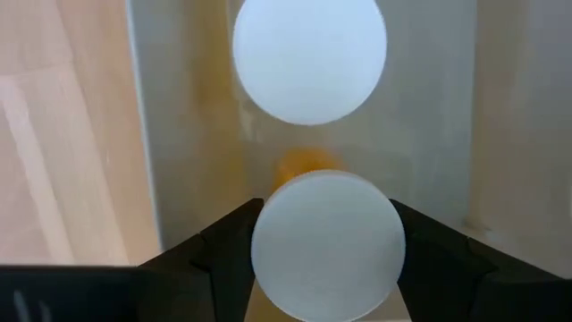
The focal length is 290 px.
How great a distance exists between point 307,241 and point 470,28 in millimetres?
143

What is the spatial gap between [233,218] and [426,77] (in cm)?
12.6

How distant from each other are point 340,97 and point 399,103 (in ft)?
0.249

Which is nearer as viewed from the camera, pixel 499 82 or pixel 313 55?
pixel 313 55

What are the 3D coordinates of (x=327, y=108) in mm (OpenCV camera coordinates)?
(12, -17, 91)

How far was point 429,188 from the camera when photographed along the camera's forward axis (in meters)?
0.157

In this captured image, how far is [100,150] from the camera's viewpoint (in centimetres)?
15.9

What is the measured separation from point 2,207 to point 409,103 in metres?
0.234

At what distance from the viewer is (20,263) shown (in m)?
0.166

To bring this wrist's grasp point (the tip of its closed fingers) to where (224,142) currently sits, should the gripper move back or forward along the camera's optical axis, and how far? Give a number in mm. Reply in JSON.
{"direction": "forward", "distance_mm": 39}

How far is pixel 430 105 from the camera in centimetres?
15.3

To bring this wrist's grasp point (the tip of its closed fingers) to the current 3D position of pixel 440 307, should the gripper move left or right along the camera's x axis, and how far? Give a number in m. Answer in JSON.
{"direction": "right", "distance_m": 0.027}

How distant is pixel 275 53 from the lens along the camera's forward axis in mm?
88

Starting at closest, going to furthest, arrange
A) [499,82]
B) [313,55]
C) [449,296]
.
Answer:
1. [449,296]
2. [313,55]
3. [499,82]

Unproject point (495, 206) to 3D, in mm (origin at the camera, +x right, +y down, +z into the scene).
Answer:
(110, 22, 152)

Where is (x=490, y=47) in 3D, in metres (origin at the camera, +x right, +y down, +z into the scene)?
(0.103, -0.060, 0.147)

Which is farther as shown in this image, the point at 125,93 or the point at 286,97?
the point at 125,93

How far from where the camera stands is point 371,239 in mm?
85

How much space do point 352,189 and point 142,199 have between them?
0.128 metres

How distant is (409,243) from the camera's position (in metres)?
0.084

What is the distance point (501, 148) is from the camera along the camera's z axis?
151mm

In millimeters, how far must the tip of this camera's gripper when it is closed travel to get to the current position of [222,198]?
61

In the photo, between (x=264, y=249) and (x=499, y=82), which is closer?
(x=264, y=249)

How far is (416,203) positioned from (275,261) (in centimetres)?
10.2

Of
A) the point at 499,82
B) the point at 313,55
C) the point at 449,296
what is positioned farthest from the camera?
the point at 499,82

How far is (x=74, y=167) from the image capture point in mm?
160

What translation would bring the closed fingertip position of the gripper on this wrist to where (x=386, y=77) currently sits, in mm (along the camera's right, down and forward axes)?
(41, -64, 41)
